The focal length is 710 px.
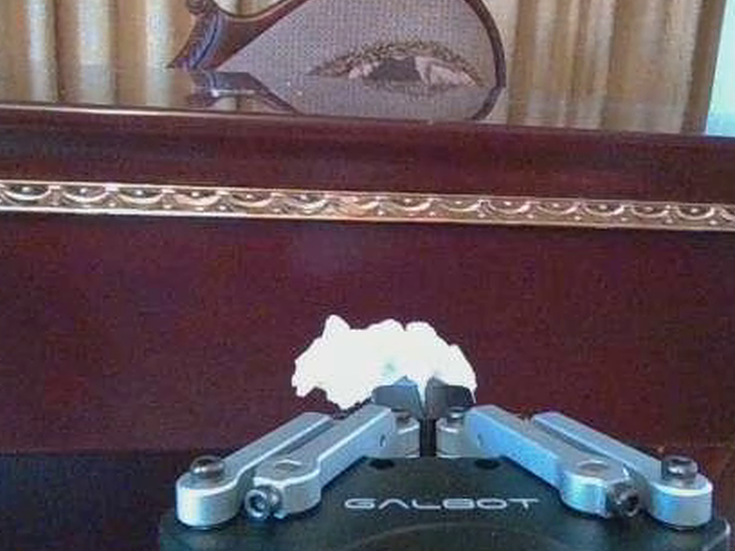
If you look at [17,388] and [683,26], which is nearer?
[17,388]

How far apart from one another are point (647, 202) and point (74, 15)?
2.306m

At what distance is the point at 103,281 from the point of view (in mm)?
285

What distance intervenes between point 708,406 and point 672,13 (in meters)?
2.517

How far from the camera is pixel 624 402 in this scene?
327 millimetres

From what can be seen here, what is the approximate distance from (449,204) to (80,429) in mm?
182

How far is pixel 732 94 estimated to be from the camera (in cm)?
200.6

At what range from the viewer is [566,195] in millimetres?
294

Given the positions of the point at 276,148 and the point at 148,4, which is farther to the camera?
the point at 148,4

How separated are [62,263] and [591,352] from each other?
0.748 feet

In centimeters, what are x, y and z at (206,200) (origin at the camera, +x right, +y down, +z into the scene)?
(-6.3, -3.0, 27.9)

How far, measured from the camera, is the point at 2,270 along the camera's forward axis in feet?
0.917

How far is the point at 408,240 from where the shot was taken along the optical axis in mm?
292

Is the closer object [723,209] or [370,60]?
[723,209]

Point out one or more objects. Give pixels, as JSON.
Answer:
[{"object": "crumpled white paper wad", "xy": [382, 359]}]

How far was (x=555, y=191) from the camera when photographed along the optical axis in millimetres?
293

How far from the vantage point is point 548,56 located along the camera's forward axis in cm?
245.8

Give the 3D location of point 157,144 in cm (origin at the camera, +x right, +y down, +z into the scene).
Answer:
(-8.0, -5.0, 27.0)
